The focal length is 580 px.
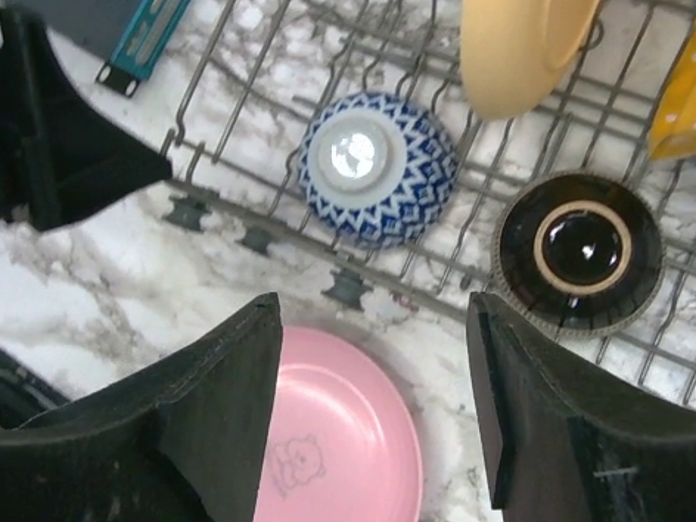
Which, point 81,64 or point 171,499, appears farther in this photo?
point 81,64

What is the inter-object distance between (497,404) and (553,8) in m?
0.253

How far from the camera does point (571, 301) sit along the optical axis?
0.335 m

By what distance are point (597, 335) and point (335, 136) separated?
0.210 meters

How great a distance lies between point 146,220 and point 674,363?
42.3 centimetres

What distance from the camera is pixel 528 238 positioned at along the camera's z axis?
34.7cm

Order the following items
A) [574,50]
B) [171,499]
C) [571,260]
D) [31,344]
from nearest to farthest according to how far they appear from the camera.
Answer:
[171,499]
[571,260]
[574,50]
[31,344]

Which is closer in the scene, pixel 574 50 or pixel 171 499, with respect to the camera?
pixel 171 499

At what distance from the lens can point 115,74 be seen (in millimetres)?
492

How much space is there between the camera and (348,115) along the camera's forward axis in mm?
385

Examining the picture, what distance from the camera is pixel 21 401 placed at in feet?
1.747

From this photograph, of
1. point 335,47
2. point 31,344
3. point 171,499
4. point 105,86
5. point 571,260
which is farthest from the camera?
point 31,344

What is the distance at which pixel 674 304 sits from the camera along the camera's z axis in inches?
14.12

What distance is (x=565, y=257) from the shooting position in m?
0.327

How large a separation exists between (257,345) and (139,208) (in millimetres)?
418

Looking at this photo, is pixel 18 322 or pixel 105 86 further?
pixel 18 322

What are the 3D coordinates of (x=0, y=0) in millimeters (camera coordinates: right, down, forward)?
(-307, -231, 525)

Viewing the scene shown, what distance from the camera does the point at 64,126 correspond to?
28.1 centimetres

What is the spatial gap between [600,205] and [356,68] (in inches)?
8.99

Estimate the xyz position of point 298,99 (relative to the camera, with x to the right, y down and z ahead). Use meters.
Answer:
(-0.039, -0.128, 0.456)

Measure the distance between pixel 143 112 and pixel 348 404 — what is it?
1.010 ft

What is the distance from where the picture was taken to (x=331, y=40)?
0.462 metres

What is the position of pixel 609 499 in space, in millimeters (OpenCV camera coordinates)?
(25, 23, 54)
